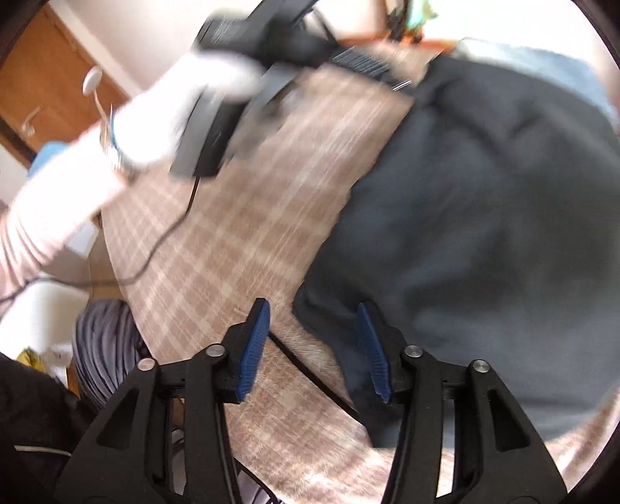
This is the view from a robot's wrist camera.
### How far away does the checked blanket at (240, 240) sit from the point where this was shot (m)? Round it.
I'd say 0.22 m.

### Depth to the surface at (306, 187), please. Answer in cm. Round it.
It's roughly 21 cm from the lens.

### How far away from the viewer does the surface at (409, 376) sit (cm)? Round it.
It's about 7 cm away.

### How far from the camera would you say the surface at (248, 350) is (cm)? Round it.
Looks like 8 cm.

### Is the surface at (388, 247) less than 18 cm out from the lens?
Yep

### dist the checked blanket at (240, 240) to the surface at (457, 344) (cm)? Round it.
Looks like 19 cm.

